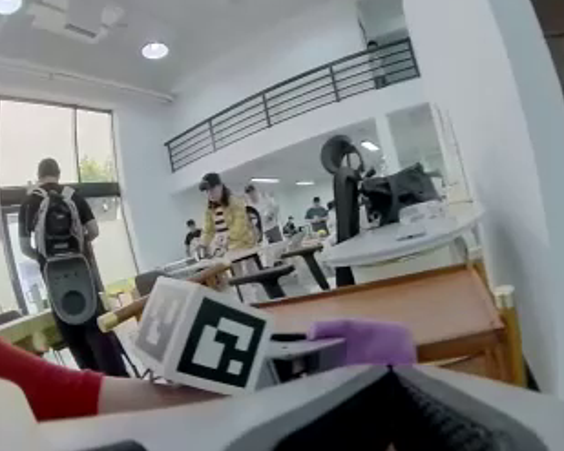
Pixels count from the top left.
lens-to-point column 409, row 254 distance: 0.6 meters.
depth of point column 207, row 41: 5.7 meters.
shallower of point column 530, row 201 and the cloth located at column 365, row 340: The cloth located at column 365, row 340.
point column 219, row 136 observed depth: 6.0 meters.
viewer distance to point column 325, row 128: 4.7 meters.
